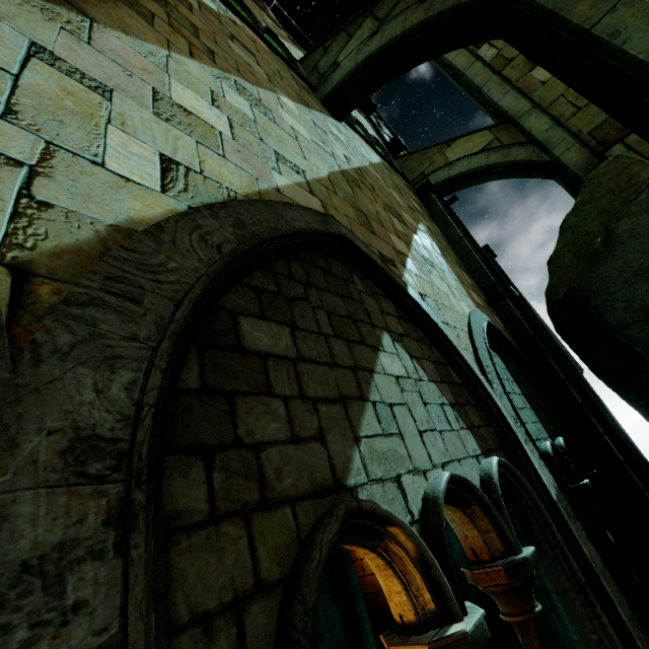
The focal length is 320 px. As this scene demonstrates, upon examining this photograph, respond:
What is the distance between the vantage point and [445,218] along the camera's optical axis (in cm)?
917

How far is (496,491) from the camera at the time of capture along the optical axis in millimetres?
2379

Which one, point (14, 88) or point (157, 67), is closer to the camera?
point (14, 88)

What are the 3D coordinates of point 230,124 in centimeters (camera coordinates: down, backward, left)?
(-179, -290, 84)

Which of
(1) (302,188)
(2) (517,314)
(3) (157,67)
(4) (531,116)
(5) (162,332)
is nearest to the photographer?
(5) (162,332)

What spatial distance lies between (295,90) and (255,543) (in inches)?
269

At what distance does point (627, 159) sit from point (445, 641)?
8505 millimetres

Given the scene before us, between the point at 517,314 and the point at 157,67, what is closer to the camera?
the point at 157,67

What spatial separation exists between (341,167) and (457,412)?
3885 mm

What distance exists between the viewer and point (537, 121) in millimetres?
7969

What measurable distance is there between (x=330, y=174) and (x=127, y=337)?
385 cm

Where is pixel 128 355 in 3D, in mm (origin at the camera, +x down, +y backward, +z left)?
(100, -1051, 635)

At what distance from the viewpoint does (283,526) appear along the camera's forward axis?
1231 mm

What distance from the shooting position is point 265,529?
117cm

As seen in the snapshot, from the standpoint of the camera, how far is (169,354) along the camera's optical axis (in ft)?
3.85

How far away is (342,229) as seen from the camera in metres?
3.20

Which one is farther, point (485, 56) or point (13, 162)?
point (485, 56)

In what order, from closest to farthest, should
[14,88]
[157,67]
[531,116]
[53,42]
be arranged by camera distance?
[14,88], [53,42], [157,67], [531,116]

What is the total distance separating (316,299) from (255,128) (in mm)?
2134

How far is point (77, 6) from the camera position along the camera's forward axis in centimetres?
219

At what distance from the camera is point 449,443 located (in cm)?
254

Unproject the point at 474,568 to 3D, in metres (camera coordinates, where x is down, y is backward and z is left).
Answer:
(1.59, -2.12, -0.98)

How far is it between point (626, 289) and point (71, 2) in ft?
23.1
